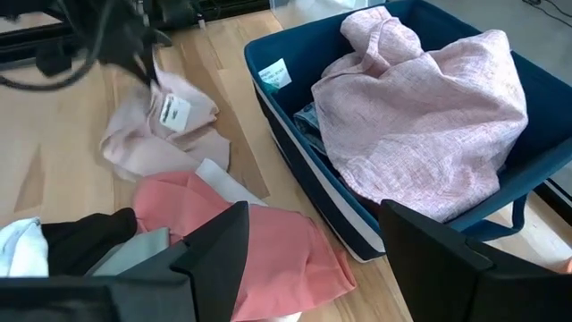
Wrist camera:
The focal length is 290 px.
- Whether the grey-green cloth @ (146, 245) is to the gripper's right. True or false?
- false
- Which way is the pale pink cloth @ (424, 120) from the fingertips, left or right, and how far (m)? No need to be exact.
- That's 0.12m to the right.
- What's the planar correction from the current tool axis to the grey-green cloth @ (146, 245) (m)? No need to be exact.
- You'd move 0.16m to the left and 0.13m down.
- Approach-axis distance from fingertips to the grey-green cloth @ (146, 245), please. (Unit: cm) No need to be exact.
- 16cm or so.
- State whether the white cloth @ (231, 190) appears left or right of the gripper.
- Left, judging by the image.
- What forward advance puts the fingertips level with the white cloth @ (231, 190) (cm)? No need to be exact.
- It's 24cm.
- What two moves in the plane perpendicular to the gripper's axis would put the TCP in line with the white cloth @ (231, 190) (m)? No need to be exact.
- Go 0.09m to the left and 0.11m down.
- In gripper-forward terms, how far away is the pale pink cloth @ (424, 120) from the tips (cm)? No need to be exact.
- 19cm ahead.
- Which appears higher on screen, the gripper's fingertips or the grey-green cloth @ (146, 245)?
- In the 2D image, the gripper's fingertips appear higher than the grey-green cloth @ (146, 245).
